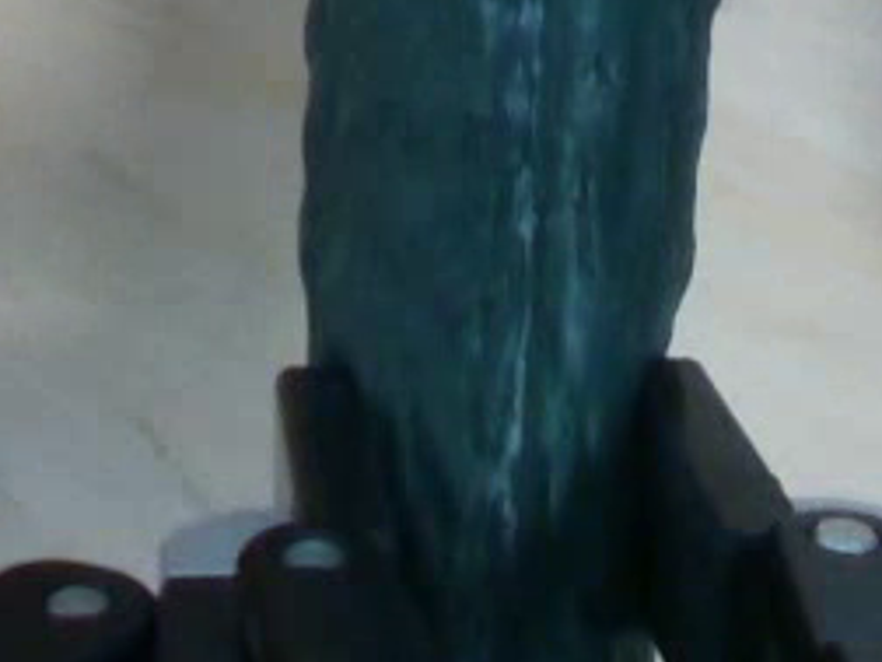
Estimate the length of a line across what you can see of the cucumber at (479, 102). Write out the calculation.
Physical span ≈ 3.5 cm
Edge pixels: (310, 96), (705, 111)
Span in pixels = √((705 − 310)² + (111 − 96)²) = 395 px
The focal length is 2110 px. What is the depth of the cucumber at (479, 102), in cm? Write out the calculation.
Depth = focal length × physical span / span in pixels = 2110 × 3.5 / 395 = 18.7 cm
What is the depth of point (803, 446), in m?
0.27
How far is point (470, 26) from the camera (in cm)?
18.1
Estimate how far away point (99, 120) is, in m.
0.28
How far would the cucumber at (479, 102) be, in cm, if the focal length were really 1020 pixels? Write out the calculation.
Depth = focal length × physical span / span in pixels = 1020 × 3.5 / 395 = 9.0 cm
